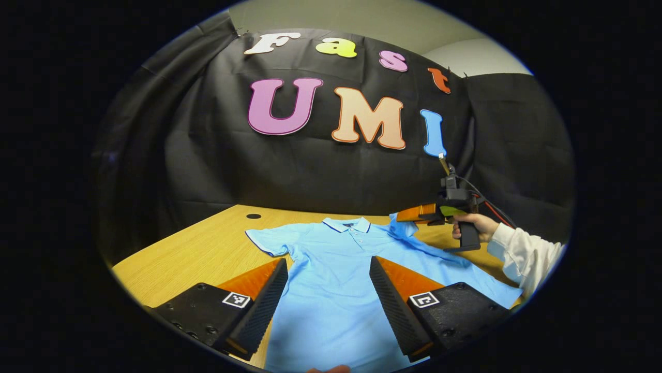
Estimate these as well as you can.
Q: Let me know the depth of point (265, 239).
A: approximately 35.6 centimeters
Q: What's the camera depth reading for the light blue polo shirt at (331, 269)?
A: approximately 26.9 centimeters
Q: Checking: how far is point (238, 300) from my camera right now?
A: approximately 5.8 centimeters
